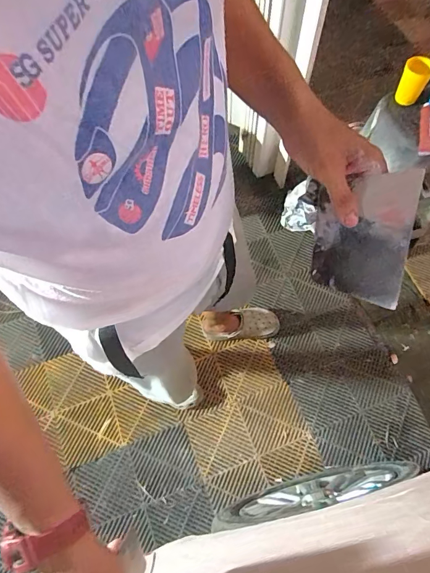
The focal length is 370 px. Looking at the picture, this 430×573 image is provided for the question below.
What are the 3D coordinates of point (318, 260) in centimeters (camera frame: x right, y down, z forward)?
(12.4, -3.0, 44.1)

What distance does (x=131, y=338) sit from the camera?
0.54 meters

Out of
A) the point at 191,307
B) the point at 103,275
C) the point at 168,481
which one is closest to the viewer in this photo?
the point at 103,275

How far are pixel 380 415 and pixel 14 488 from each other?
1.27m

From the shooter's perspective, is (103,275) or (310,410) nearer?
(103,275)

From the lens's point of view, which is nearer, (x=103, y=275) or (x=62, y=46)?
(x=62, y=46)

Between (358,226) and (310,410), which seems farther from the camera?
(310,410)

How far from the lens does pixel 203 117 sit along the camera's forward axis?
0.34 meters

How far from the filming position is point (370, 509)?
1.844 feet

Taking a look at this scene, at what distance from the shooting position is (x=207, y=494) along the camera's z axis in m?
1.20

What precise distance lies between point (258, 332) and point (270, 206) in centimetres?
56.6

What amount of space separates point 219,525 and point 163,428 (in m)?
0.47

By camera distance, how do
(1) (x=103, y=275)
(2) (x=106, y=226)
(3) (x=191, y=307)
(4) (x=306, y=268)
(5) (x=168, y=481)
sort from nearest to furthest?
(2) (x=106, y=226), (1) (x=103, y=275), (3) (x=191, y=307), (5) (x=168, y=481), (4) (x=306, y=268)

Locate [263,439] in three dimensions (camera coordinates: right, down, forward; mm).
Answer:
(172, 542, 1272)

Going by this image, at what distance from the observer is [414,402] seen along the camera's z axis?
50.99 inches

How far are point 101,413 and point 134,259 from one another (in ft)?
3.68

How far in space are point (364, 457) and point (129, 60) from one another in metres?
1.35

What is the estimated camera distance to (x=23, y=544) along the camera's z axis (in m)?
0.33

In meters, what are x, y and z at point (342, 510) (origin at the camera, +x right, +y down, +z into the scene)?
(0.214, 0.376, 0.596)

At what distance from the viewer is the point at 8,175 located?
0.23 m

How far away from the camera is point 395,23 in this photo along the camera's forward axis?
2238 mm

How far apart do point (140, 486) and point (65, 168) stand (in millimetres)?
1224

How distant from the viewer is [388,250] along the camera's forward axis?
1.298ft
